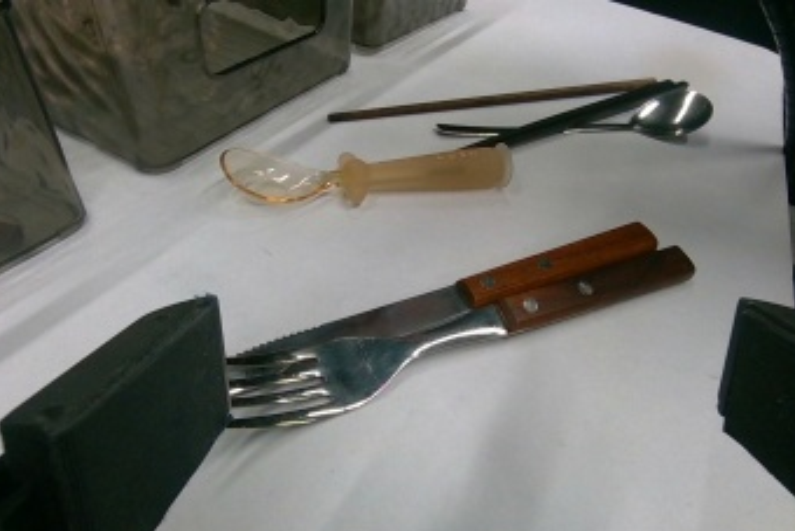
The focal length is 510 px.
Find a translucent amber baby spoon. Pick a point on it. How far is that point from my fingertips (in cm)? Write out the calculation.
Where the fingertips would meet: pixel (471, 314), depth ≈ 11.4 cm
Translucent amber baby spoon: pixel (272, 178), depth ≈ 22.5 cm
Forward = object depth - fingertip depth = 22.5 - 11.4 = 11.1 cm
Right of the fingertips ≈ -7.8 cm
Down from the fingertips ≈ -5.3 cm
Distance = √(forward² + right² + down²) = √(11.1² + (-7.8)² + (-5.3)²) = 14.6 cm
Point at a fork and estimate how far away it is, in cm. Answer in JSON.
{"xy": [298, 387], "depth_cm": 15.4}
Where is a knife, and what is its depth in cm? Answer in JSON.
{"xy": [401, 319], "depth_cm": 17.7}
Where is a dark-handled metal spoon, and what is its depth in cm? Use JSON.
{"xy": [674, 113], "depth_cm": 30.9}
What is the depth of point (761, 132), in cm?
34.0
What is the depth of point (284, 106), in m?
0.267
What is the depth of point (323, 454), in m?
0.145
